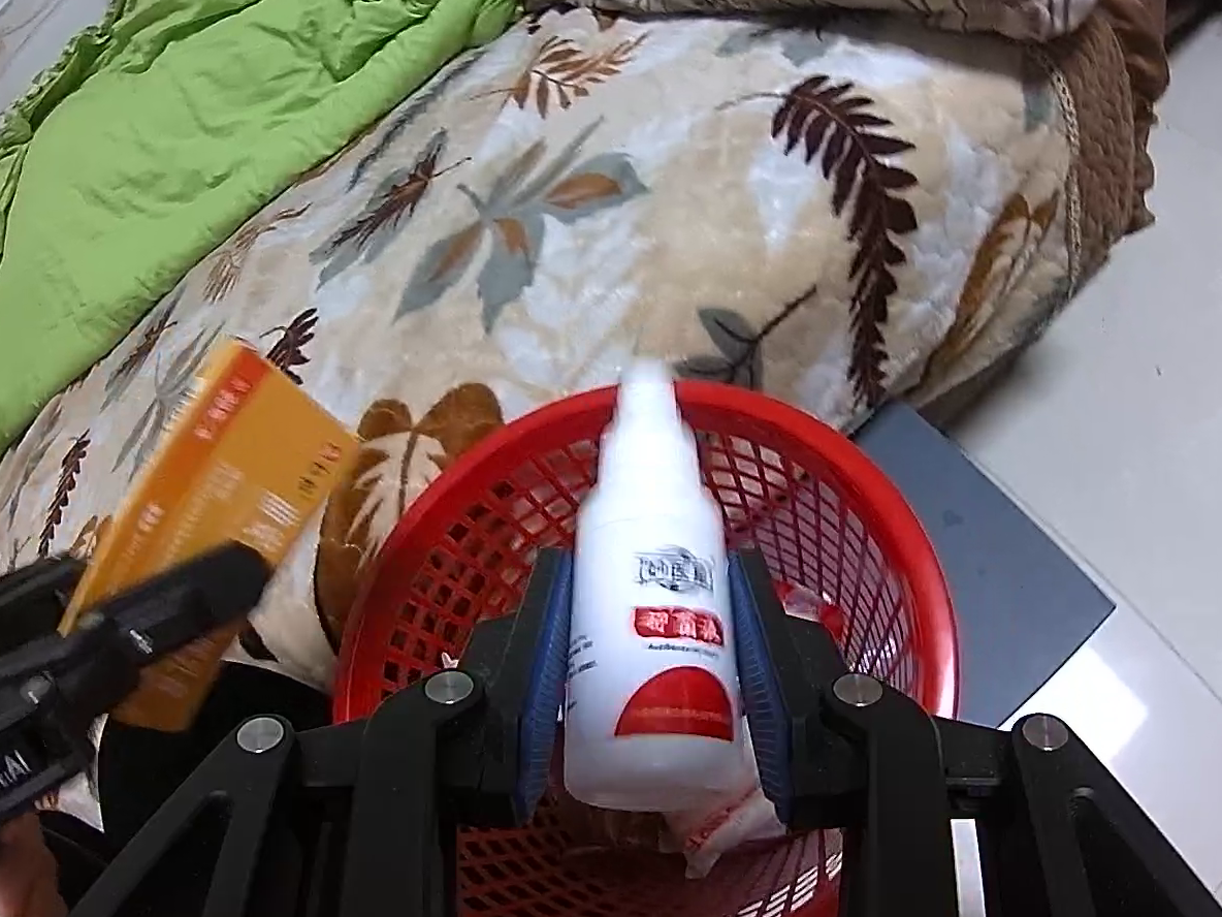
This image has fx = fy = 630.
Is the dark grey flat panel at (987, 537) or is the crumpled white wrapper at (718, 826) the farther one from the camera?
dark grey flat panel
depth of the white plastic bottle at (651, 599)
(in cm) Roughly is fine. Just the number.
10
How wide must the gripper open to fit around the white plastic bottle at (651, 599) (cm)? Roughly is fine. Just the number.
3
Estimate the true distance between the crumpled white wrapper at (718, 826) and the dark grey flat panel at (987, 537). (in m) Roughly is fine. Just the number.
0.22
